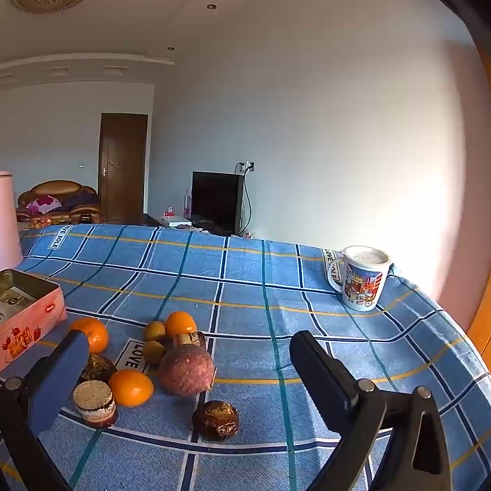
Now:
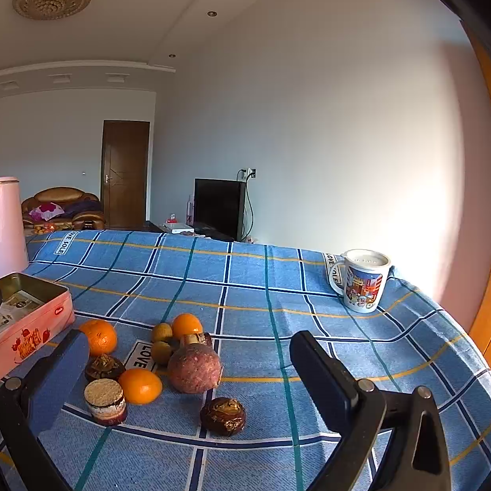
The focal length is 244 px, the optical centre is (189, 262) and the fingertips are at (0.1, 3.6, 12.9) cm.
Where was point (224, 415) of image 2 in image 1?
[216, 419]
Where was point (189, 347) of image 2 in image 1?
[181, 348]
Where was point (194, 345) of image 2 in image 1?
[186, 345]
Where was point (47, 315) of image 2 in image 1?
[38, 312]
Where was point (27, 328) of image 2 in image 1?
[18, 326]
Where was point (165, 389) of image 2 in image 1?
[156, 391]
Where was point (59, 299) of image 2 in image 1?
[50, 296]
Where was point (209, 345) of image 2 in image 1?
[202, 345]
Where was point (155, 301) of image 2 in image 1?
[149, 297]
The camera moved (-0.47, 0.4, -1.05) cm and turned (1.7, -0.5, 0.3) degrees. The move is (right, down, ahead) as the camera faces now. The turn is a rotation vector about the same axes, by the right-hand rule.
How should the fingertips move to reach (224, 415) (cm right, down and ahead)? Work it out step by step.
Match in image 1: (216, 419)
Lens distortion: too large to triangulate
Estimated depth ≈ 16.7 cm
Right of the camera ≈ 2.9 cm
Down from the camera ≈ 12.4 cm
Offset = (right, down, depth) - fingertips = (2.9, 12.4, 16.7) - (0.1, 3.6, 12.9) = (2.8, 8.8, 3.8) cm
Is that point where the fingertips would close? no
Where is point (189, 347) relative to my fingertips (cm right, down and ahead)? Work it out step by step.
Match in image 1: (181, 348)
Lens distortion: small
Without the rotation = (181, 348) rotated by (-1.7, 0.5, -0.3) degrees = (184, 356)
Parallax in y = 356 - 347 = 9 px, too small to triangulate
Estimated depth ≈ 21.3 cm
Right of the camera ≈ 0.0 cm
Down from the camera ≈ 7.8 cm
Offset = (right, down, depth) - fingertips = (0.0, 7.8, 21.3) - (0.1, 3.6, 12.9) = (-0.1, 4.2, 8.4) cm
Is that point where the fingertips would close? no
